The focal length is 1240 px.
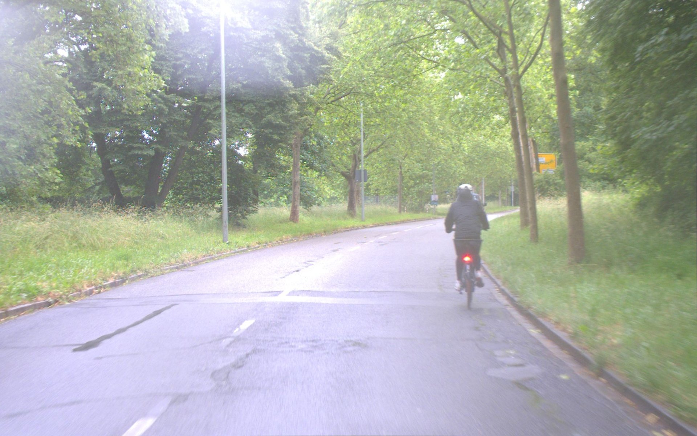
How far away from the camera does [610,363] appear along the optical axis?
1092cm

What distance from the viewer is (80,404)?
9.75 m

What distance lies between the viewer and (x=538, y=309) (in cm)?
1640

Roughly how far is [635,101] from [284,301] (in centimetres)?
1708

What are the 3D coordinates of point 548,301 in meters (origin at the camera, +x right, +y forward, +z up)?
(2.65, 16.26, -1.14)

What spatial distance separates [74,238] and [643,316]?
21305 millimetres

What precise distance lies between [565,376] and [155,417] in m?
4.04

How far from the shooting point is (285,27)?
162 feet

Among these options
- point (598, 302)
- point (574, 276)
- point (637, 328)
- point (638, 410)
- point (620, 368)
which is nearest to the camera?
point (638, 410)

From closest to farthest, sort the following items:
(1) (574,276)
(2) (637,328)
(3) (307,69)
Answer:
1. (2) (637,328)
2. (1) (574,276)
3. (3) (307,69)

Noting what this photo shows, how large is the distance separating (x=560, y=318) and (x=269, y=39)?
35.0 meters

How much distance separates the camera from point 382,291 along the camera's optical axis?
68.4 ft

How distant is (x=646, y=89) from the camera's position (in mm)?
32366

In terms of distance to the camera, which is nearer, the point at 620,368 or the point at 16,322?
the point at 620,368

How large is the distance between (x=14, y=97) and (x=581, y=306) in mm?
23398

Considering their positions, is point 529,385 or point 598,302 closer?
point 529,385

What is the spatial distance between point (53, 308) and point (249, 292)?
369cm

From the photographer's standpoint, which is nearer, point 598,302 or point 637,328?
point 637,328

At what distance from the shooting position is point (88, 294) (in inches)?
833

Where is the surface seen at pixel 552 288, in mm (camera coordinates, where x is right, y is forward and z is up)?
(3105, 18744, -1124)

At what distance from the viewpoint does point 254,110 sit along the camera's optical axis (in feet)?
161

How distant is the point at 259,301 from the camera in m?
19.4

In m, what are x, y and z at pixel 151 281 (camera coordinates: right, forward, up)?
(-3.99, 25.46, -1.39)
